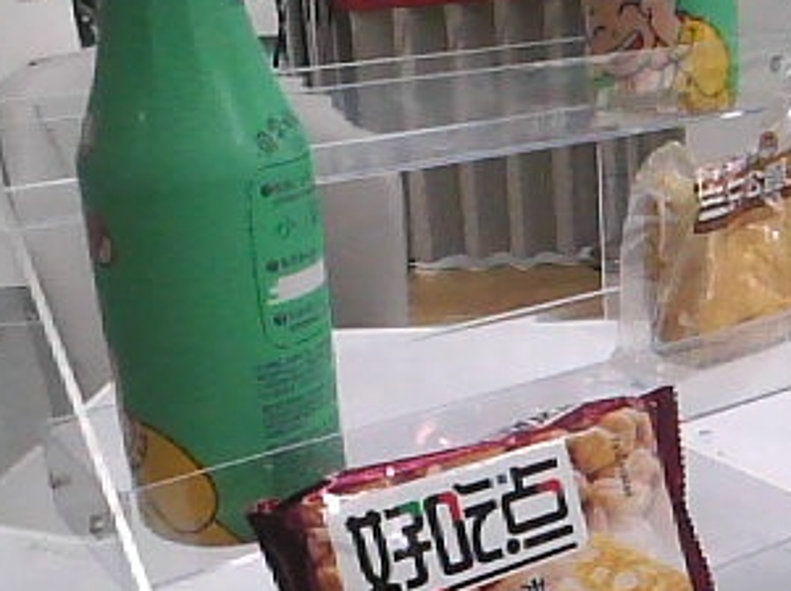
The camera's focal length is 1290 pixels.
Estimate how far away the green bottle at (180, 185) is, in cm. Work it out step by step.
True size: about 6.4 cm
Opposite edges: (83, 203), (313, 162)
Size in pixels = sqrt((313 - 83)^2 + (203 - 162)^2) = 234 px
Depth = focal length * true size / size in pixels = 1290 * 6.4 / 234 = 35.3 cm
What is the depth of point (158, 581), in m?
0.372
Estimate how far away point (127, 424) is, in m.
0.381
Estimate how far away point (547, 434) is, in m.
0.389
